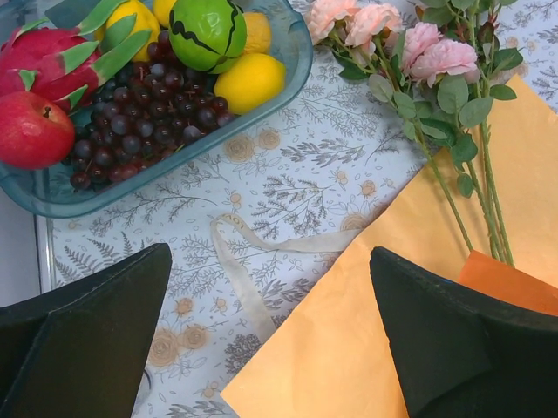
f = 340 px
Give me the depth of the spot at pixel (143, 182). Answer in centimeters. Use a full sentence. In this image, the depth of the spot at pixel (143, 182) is roughly 35 cm.
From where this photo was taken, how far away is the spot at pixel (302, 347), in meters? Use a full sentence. The spot at pixel (302, 347) lies at roughly 0.41 m from the camera.
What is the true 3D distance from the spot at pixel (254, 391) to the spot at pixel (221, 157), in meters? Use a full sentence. The spot at pixel (221, 157) lies at a distance from the spot at pixel (254, 391) of about 0.29 m.
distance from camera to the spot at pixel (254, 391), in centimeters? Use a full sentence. The range from the camera to the spot at pixel (254, 391) is 41 cm.
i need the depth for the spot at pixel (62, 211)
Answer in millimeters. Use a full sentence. The range from the camera to the spot at pixel (62, 211) is 343 mm.
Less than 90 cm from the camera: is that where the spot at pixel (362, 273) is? Yep
